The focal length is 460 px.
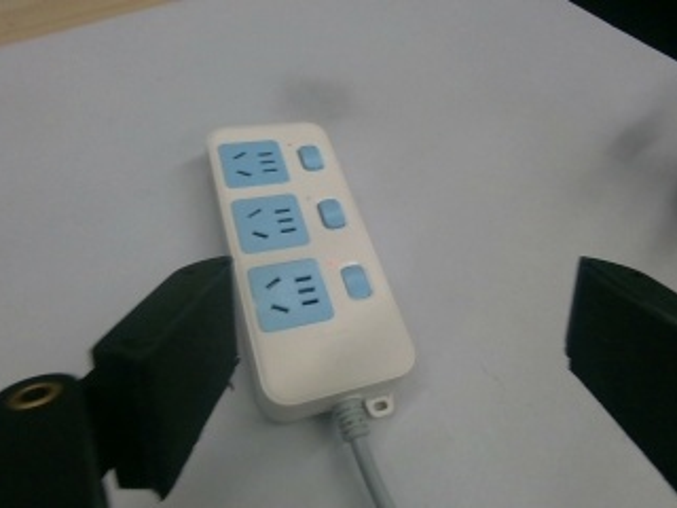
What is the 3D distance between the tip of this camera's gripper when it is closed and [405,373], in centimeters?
10.1

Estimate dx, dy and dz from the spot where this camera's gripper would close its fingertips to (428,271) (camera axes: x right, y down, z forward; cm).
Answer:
(3.8, 0.3, 15.7)

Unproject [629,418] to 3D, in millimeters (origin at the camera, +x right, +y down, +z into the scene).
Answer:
(50, 28, 76)

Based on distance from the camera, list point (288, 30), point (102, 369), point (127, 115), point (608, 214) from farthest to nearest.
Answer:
point (288, 30), point (608, 214), point (127, 115), point (102, 369)

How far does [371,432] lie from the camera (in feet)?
0.70

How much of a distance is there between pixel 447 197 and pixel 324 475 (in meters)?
0.19

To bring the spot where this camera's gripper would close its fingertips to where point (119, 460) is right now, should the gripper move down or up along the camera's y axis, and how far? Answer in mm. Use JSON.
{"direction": "down", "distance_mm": 23}

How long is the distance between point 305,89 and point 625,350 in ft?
1.02

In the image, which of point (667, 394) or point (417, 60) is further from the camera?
point (417, 60)

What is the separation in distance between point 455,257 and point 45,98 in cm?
27.5

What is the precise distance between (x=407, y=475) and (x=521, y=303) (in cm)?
12.3

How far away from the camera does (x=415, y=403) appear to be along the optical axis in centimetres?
22.4

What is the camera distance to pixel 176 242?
0.25 metres

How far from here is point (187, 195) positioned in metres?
0.27

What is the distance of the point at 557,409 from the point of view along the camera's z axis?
0.768 ft

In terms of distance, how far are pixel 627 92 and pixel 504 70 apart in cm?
12.9

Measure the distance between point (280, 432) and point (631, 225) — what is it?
0.936 feet

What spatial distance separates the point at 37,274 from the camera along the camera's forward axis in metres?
0.23

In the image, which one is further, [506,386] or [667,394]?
[506,386]

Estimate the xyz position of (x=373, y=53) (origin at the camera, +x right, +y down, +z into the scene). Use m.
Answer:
(0.030, -0.168, 0.385)

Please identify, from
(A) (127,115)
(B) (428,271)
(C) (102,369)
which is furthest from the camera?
(A) (127,115)

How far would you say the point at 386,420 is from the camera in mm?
217

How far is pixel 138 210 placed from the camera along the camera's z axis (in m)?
0.26

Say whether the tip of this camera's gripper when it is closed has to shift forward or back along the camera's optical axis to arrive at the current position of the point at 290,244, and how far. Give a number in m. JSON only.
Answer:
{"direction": "forward", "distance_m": 0.117}

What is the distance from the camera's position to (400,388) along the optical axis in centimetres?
22.7

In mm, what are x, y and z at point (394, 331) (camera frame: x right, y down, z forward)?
(26, 36, 213)

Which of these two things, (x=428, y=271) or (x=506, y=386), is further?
(x=428, y=271)
